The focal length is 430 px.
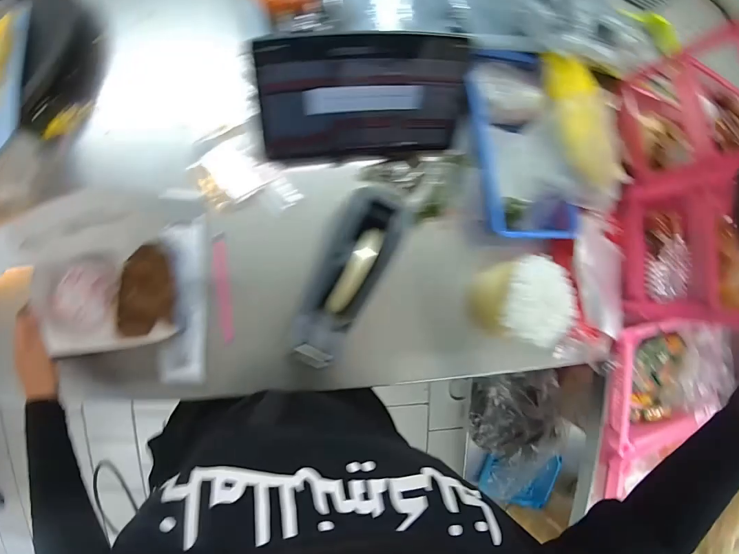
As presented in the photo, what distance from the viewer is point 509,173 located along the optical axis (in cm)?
51.8

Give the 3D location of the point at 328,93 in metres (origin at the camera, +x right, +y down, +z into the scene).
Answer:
(-0.039, -0.208, 0.449)

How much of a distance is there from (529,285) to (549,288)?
1.10 inches

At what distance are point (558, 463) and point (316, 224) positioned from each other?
4.075 ft

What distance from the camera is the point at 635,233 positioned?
567 mm

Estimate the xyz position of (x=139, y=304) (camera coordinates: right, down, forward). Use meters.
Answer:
(-0.272, 0.028, 0.453)

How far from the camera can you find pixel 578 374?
1.205 m

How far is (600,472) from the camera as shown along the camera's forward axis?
59.6 centimetres

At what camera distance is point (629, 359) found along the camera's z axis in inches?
21.61

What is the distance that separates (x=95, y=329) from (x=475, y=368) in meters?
0.710

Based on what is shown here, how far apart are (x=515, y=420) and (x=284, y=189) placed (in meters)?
1.012

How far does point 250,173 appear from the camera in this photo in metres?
0.490

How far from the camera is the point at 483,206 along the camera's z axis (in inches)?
21.66

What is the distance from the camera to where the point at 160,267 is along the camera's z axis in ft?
1.520

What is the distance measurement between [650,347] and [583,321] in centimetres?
16.1

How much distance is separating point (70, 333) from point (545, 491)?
4.735 feet

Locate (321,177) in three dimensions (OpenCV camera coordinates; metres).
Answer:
(-0.056, -0.123, 0.516)

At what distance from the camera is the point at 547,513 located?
1231 mm
